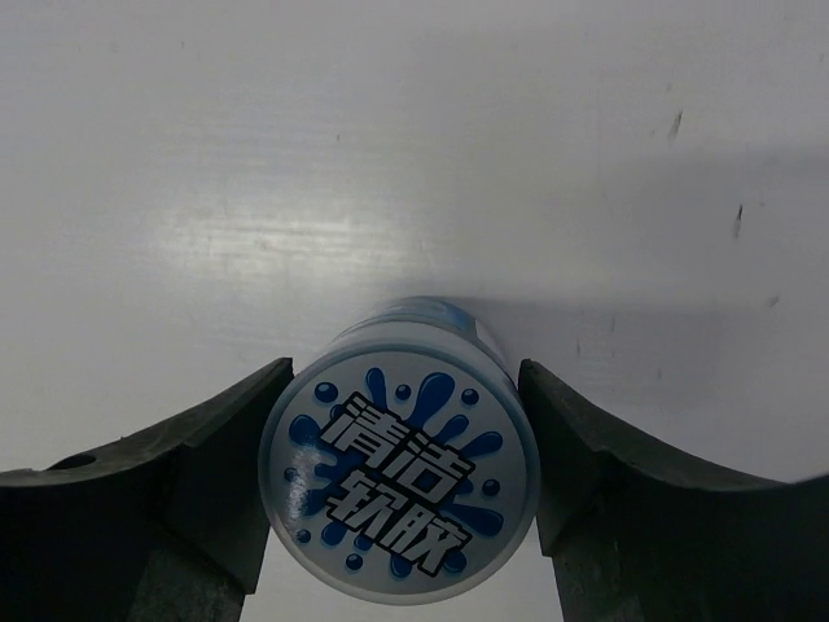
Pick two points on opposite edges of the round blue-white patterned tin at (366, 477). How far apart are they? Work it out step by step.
Physical size: about 6.1 cm
Edges: (272, 525), (519, 401)
Size in the image = sqrt((519 - 272)^2 + (525 - 401)^2) = 276 px
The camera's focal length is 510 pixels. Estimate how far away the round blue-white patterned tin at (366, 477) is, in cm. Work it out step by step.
Distance from the camera = focal length * physical size / size in the image = 510 * 6.1 / 276 = 11.3 cm
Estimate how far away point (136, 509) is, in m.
0.067
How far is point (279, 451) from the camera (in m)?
0.110
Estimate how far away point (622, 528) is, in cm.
6.8
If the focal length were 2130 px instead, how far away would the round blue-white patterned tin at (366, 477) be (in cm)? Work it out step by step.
Distance from the camera = focal length * physical size / size in the image = 2130 * 6.1 / 276 = 47.1 cm
